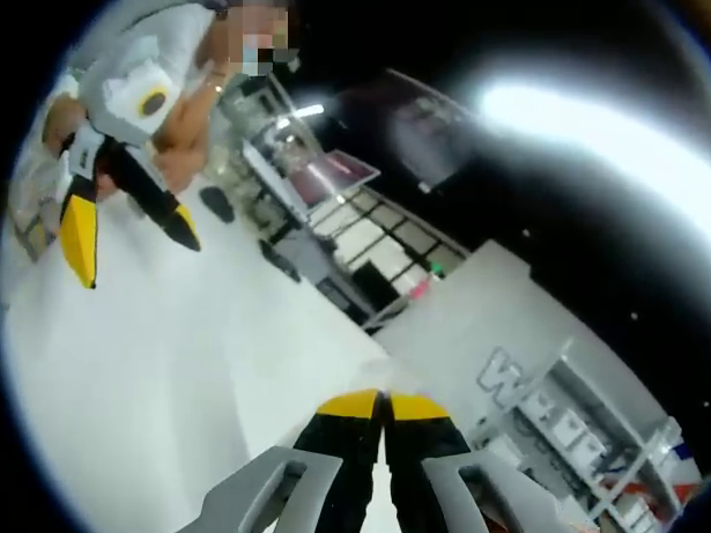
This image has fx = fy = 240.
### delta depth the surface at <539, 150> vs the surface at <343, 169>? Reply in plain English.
Seen from the camera, the surface at <539, 150> lies further off than the surface at <343, 169> by about 87 centimeters.

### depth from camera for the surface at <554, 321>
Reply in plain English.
Looking through the camera, the surface at <554, 321> is about 208 centimeters away.

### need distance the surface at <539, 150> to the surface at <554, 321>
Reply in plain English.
A straight line from the surface at <539, 150> to the surface at <554, 321> would be 191 centimeters long.

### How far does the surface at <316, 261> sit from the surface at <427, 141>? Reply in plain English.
Straight-line distance, the surface at <427, 141> to the surface at <316, 261>: 189 centimeters.

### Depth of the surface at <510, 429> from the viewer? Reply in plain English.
From the look of it, the surface at <510, 429> is 158 centimeters from the camera.

